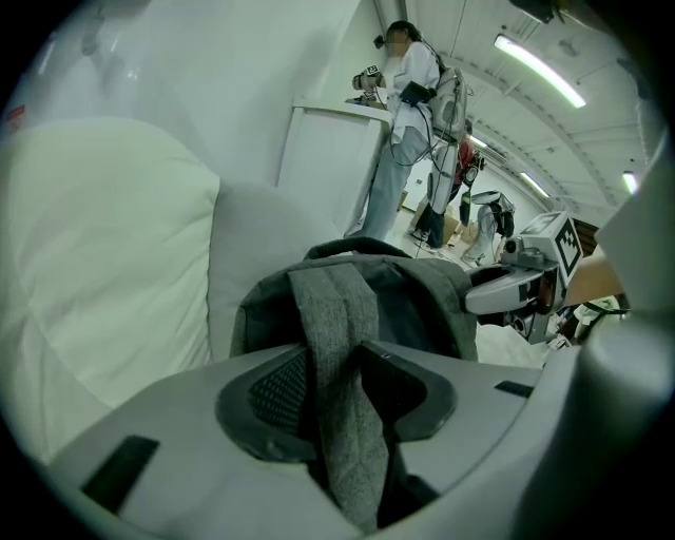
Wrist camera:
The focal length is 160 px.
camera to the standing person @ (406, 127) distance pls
59.1 cm

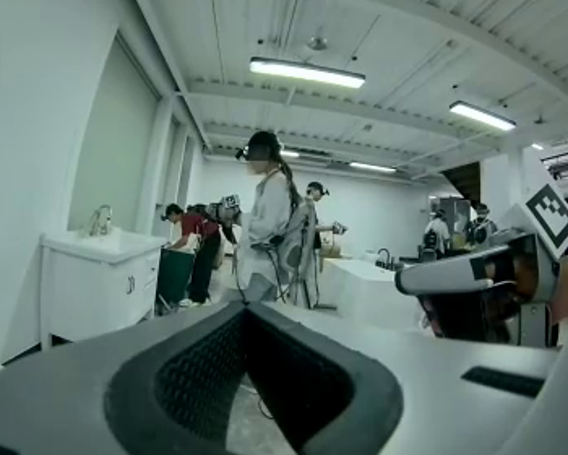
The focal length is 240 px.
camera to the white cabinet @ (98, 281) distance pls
115.1 cm

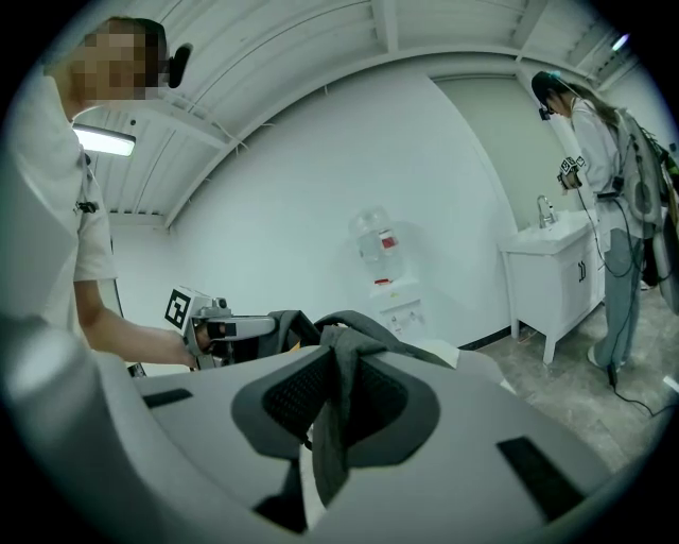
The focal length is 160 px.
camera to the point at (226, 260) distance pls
167.0 cm

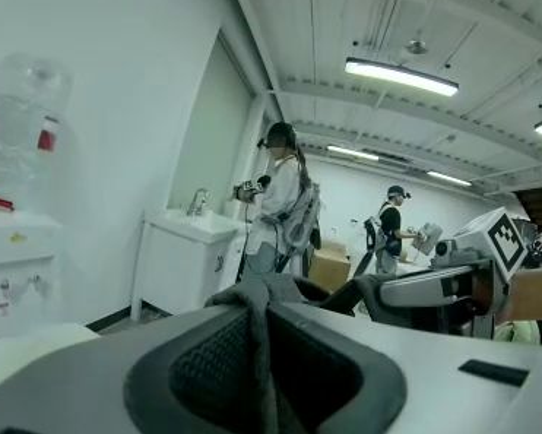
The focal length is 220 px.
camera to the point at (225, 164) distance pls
280.2 cm

